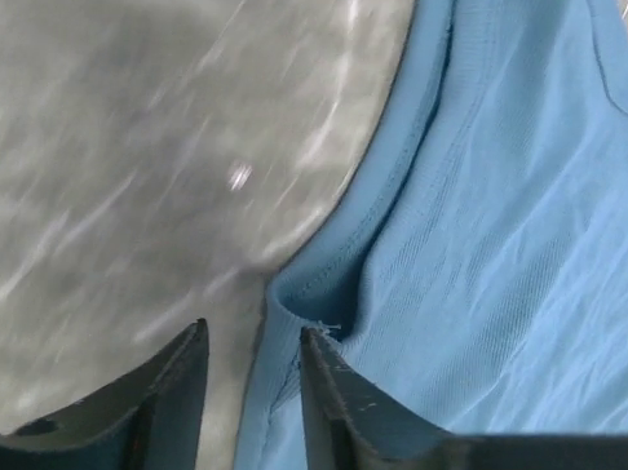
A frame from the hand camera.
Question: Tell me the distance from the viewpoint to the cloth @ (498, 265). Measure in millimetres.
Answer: 244 mm

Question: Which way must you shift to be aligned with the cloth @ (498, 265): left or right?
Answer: right

